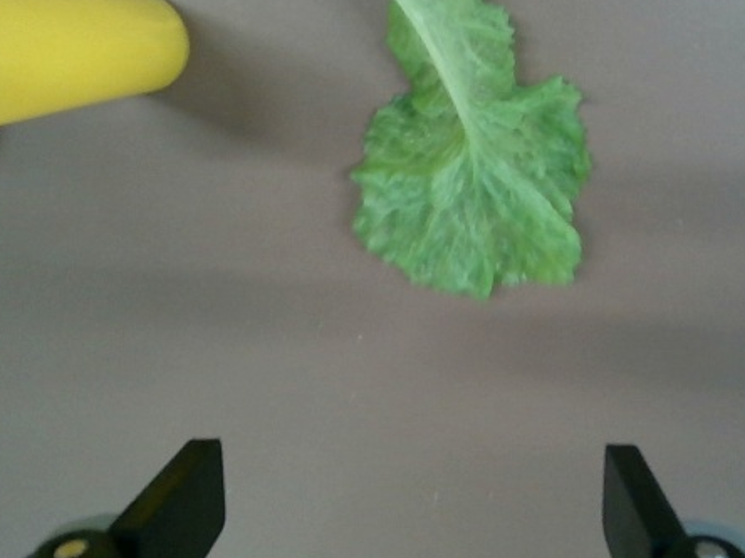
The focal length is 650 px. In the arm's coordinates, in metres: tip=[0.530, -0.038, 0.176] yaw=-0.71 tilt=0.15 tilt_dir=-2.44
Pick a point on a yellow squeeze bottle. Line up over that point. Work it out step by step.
Yellow squeeze bottle: pixel (15, 47)
Going straight down, the gripper lands at: (444, 256)
Gap right in the image ≈ -0.121 m
Gap up in the image ≈ 0.101 m
Image right, in the arm's axes = (cos(yaw), sin(yaw)) = (cos(-0.71), sin(-0.71)) = (0.758, -0.652)
Image up, in the arm's axes = (-sin(yaw), cos(yaw)) = (0.652, 0.758)
Move = gap right × image right + gap up × image up = -0.121 × (0.758, -0.652) + 0.101 × (0.652, 0.758) = (-0.026, 0.155) m
Goal = tip + move = (0.530, -0.038) + (-0.026, 0.155) = (0.504, 0.117) m
Distance to move = √((-0.026)² + 0.155²) = 0.157 m
Lined up before the move (within 0.02 m)? 0.157 ≥ 0.02, so no
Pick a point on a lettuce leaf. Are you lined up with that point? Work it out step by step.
Lettuce leaf: pixel (475, 168)
Going straight down, the gripper lands at: (444, 256)
Gap right in the image ≈ 0.016 m
Gap up in the image ≈ 0.046 m
Image right, in the arm's axes = (cos(yaw), sin(yaw)) = (cos(-0.71), sin(-0.71)) = (0.758, -0.652)
Image up, in the arm's axes = (-sin(yaw), cos(yaw)) = (0.652, 0.758)
Move = gap right × image right + gap up × image up = 0.016 × (0.758, -0.652) + 0.046 × (0.652, 0.758) = (0.042, 0.024) m
Goal = tip + move = (0.530, -0.038) + (0.042, 0.024) = (0.572, -0.014) m
Distance to move = √(0.042² + 0.024²) = 0.048 m
Lined up (within 0.02 m)? 0.048 ≥ 0.02, so no
